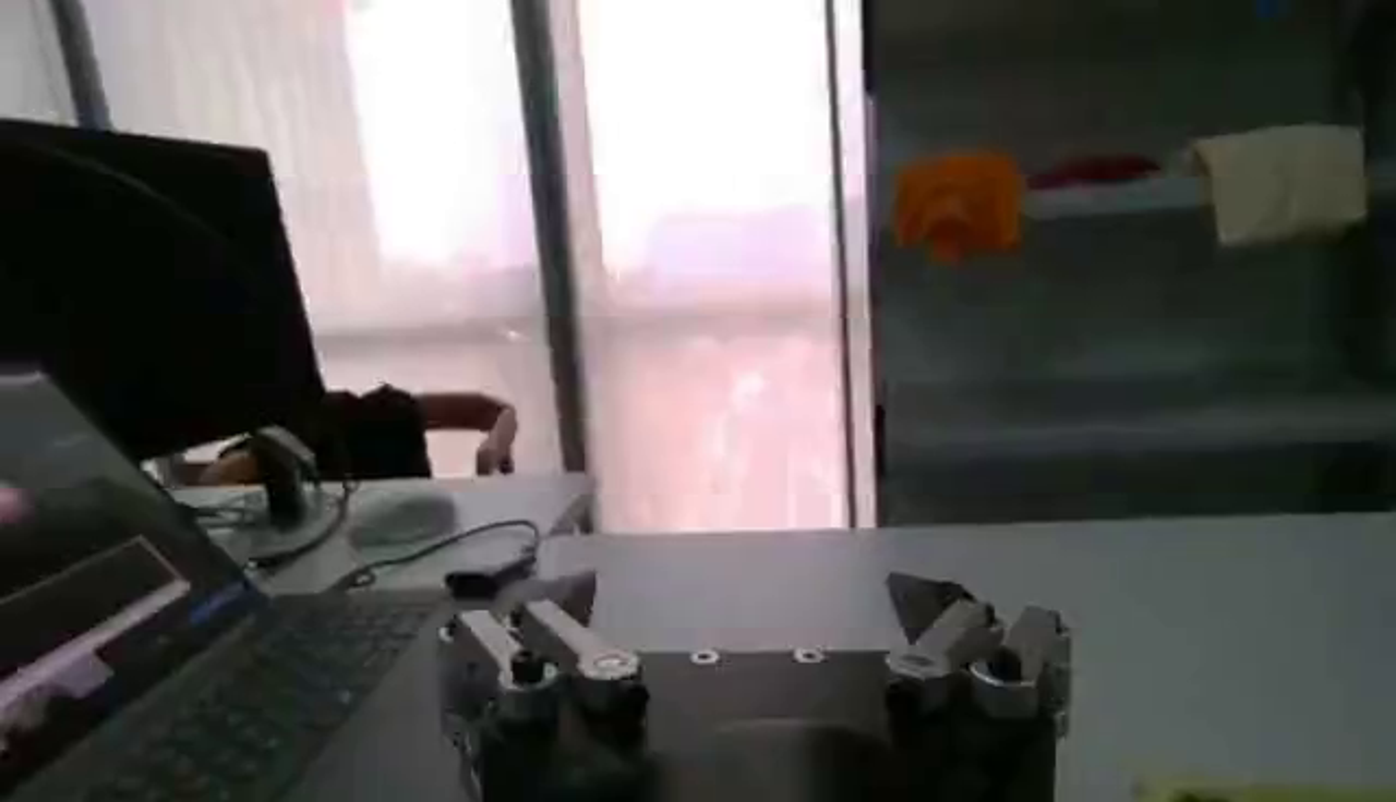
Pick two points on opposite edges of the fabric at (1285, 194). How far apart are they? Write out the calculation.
Real size: about 15.1 cm
Opposite edges: (1276, 130), (1291, 235)
Apparent size = sqrt((1291 - 1276)^2 + (235 - 130)^2) = 106 px
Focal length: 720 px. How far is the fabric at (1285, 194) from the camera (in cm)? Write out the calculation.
Depth = focal length * real size / apparent size = 720 * 15.1 / 106 = 102.6 cm
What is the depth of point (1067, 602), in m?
0.47
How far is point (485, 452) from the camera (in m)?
1.35
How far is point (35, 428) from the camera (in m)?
0.48
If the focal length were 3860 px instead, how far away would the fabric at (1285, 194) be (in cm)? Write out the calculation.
Depth = focal length * real size / apparent size = 3860 * 15.1 / 106 = 549.9 cm
